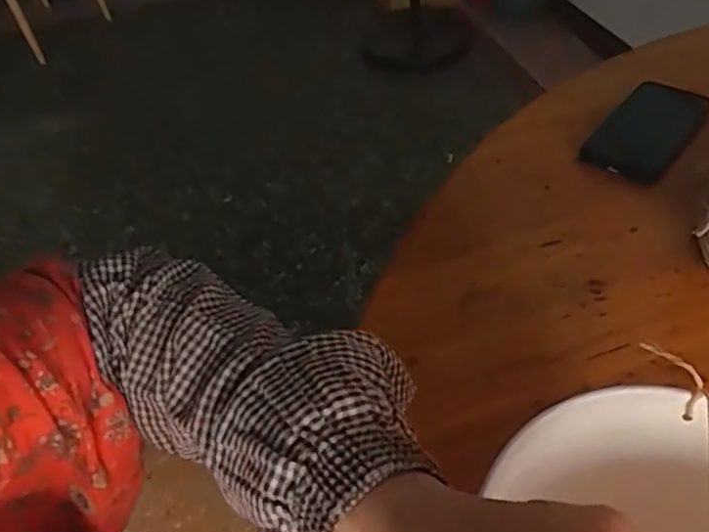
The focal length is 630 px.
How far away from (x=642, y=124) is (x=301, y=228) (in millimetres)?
1159

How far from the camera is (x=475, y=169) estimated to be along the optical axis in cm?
61.3

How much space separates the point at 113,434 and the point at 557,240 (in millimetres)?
381

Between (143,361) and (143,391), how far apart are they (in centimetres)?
1.4

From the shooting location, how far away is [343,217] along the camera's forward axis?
179.9cm

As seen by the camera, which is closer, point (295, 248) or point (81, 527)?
point (81, 527)

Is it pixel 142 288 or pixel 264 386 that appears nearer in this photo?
pixel 264 386

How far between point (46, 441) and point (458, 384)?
270 millimetres

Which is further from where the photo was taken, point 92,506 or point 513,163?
point 513,163

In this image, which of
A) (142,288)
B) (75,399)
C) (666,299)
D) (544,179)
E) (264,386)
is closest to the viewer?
(264,386)

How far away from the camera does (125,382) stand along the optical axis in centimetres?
31.4

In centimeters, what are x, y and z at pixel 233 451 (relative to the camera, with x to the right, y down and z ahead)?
(-4.8, 7.4, 25.7)

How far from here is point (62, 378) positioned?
0.288 meters

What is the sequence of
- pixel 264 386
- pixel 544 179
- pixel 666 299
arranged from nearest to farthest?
pixel 264 386, pixel 666 299, pixel 544 179

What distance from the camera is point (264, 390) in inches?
10.26

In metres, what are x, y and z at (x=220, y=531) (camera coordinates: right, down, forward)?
(-0.237, 0.474, 1.156)

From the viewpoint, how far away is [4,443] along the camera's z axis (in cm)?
26.9

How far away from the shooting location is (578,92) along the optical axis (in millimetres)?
690

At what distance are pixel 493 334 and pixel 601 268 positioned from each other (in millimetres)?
115

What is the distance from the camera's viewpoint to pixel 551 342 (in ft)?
1.554

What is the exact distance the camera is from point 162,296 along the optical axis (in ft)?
1.057

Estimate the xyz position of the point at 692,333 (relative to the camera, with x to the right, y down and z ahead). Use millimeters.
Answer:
(251, 50, 457)

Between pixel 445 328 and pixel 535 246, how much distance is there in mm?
118
